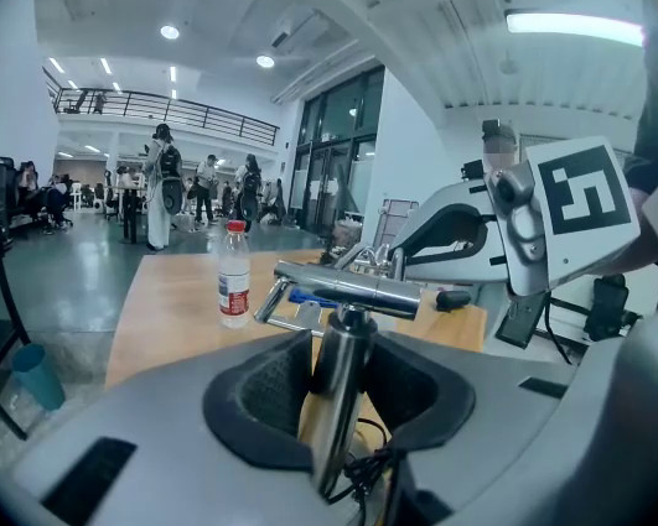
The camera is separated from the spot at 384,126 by 275.3 cm.
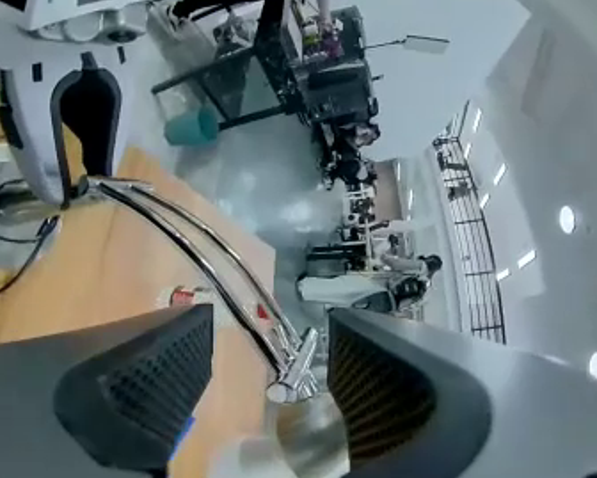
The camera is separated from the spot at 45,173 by 11.7 cm.
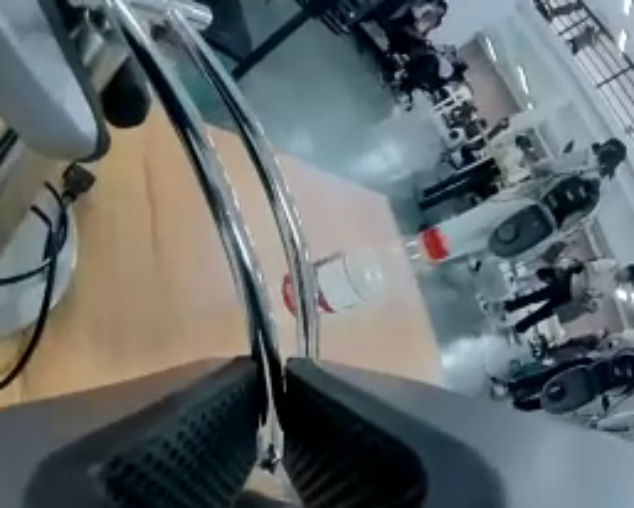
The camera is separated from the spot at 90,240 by 30.1 cm.
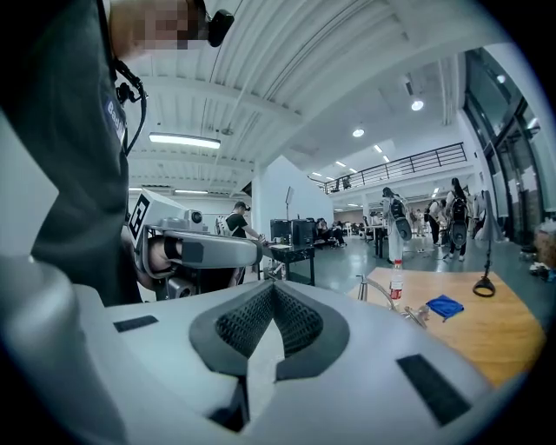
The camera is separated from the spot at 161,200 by 13.2 cm.
